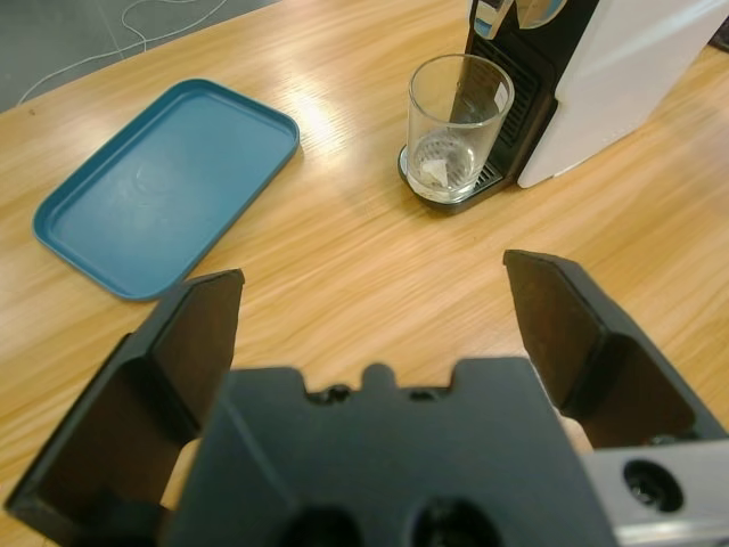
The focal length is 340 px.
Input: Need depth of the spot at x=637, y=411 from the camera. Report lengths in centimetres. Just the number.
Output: 6.6
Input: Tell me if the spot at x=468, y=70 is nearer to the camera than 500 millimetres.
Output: Yes
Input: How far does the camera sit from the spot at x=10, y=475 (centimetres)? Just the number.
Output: 23.8
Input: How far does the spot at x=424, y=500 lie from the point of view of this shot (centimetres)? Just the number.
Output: 4.0
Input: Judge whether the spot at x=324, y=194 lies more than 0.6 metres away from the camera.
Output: No
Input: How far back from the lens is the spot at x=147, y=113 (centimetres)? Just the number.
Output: 35.7
